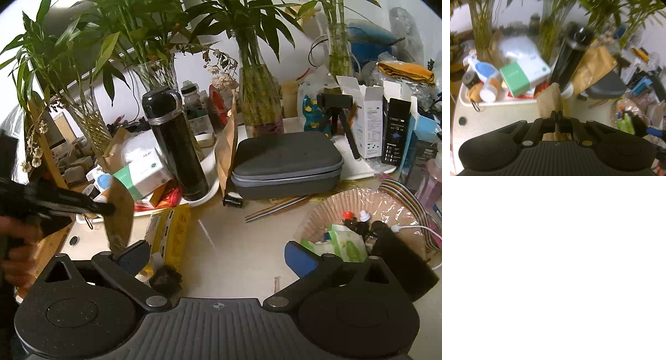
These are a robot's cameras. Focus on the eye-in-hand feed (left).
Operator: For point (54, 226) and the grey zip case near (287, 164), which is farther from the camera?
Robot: point (54, 226)
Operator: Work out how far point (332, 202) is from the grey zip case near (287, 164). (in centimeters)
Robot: 10.5 centimeters
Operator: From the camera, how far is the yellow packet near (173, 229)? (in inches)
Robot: 13.6 inches
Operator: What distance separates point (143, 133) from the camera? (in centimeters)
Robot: 57.6 centimeters
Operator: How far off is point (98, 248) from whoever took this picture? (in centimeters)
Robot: 41.7 centimeters
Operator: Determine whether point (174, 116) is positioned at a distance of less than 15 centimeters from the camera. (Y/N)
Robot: N
